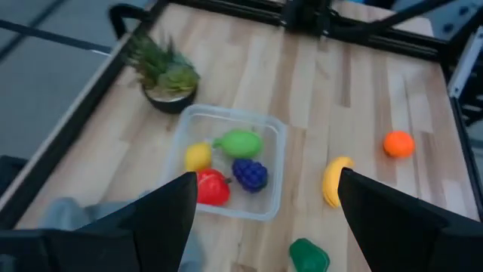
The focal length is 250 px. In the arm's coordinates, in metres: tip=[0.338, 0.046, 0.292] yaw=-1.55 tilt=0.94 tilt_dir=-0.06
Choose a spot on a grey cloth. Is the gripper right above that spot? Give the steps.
Grey cloth: at (66, 216)
Spot straight below the gripper: (230, 263)
Offset right in the picture ≈ -0.210 m
Offset up in the picture ≈ 0.042 m
Picture right, in the arm's axes = (cos(yaw), sin(yaw)) = (cos(-1.55), sin(-1.55)) = (0.021, -1.000)
Picture up, in the arm's axes = (-sin(yaw), cos(yaw)) = (1.000, 0.021)
Move = offset right × picture right + offset up × picture up = -0.210 × (0.021, -1.000) + 0.042 × (1.000, 0.021) = (0.038, 0.211) m
Target = tip + move = (0.338, 0.046) + (0.038, 0.211) = (0.376, 0.257) m
Length of the move = √(0.038² + 0.211²) = 0.214 m
Lined up (within 0.02 m)? 0.214 ≥ 0.02, so no
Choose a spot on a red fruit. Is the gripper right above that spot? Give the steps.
Red fruit: at (213, 189)
Spot straight below the gripper: (230, 263)
Offset right in the picture ≈ -0.029 m
Offset up in the picture ≈ 0.092 m
Picture right, in the arm's axes = (cos(yaw), sin(yaw)) = (cos(-1.55), sin(-1.55)) = (0.021, -1.000)
Picture up, in the arm's axes = (-sin(yaw), cos(yaw)) = (1.000, 0.021)
Move = offset right × picture right + offset up × picture up = -0.029 × (0.021, -1.000) + 0.092 × (1.000, 0.021) = (0.091, 0.031) m
Target = tip + move = (0.338, 0.046) + (0.091, 0.031) = (0.429, 0.077) m
Length of the move = √(0.091² + 0.031²) = 0.096 m
Lined up (within 0.02 m)? 0.096 ≥ 0.02, so no
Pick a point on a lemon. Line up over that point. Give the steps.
Lemon: at (197, 155)
Spot straight below the gripper: (230, 263)
Offset right in the picture ≈ -0.059 m
Offset up in the picture ≈ 0.149 m
Picture right, in the arm's axes = (cos(yaw), sin(yaw)) = (cos(-1.55), sin(-1.55)) = (0.021, -1.000)
Picture up, in the arm's axes = (-sin(yaw), cos(yaw)) = (1.000, 0.021)
Move = offset right × picture right + offset up × picture up = -0.059 × (0.021, -1.000) + 0.149 × (1.000, 0.021) = (0.148, 0.062) m
Target = tip + move = (0.338, 0.046) + (0.148, 0.062) = (0.486, 0.108) m
Length of the move = √(0.148² + 0.062²) = 0.160 m
Already lined up (within 0.02 m)? 0.160 ≥ 0.02, so no
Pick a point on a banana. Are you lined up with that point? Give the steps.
Banana: at (330, 192)
Spot straight below the gripper: (230, 263)
Offset right in the picture ≈ 0.160 m
Offset up in the picture ≈ 0.104 m
Picture right, in the arm's axes = (cos(yaw), sin(yaw)) = (cos(-1.55), sin(-1.55)) = (0.021, -1.000)
Picture up, in the arm's axes = (-sin(yaw), cos(yaw)) = (1.000, 0.021)
Move = offset right × picture right + offset up × picture up = 0.160 × (0.021, -1.000) + 0.104 × (1.000, 0.021) = (0.107, -0.158) m
Target = tip + move = (0.338, 0.046) + (0.107, -0.158) = (0.445, -0.112) m
Length of the move = √(0.107² + (-0.158)²) = 0.191 m
Lined up (within 0.02 m)? 0.191 ≥ 0.02, so no
